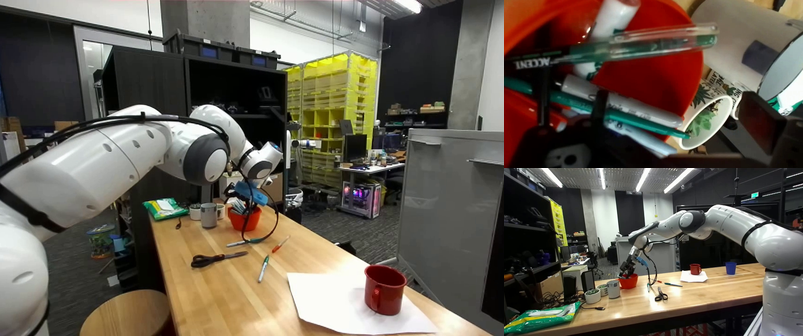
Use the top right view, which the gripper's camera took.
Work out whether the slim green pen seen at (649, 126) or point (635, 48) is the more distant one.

slim green pen seen at (649, 126)

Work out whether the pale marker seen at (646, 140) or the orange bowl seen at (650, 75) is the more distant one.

orange bowl

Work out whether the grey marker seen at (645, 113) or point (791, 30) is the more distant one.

point (791, 30)

